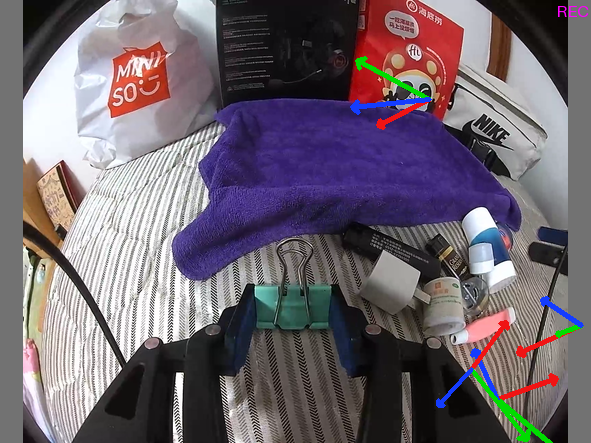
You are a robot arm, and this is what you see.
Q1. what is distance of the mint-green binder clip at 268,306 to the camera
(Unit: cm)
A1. 10.9cm

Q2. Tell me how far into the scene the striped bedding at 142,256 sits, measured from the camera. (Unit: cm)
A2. 14.0cm

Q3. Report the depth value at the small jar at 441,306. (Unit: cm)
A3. 9.6cm

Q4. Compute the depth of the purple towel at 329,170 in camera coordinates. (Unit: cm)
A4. 19.5cm

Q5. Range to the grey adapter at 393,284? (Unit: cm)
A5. 10.3cm

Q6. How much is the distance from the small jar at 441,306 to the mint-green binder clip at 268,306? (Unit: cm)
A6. 10.3cm

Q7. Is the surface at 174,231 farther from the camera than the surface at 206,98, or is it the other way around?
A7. the surface at 206,98

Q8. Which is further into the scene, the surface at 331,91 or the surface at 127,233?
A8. the surface at 331,91

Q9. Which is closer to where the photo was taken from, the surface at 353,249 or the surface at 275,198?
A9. the surface at 275,198

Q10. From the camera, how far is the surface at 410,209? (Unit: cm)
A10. 14.3cm

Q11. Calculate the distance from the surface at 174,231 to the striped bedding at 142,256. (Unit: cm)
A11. 3.5cm

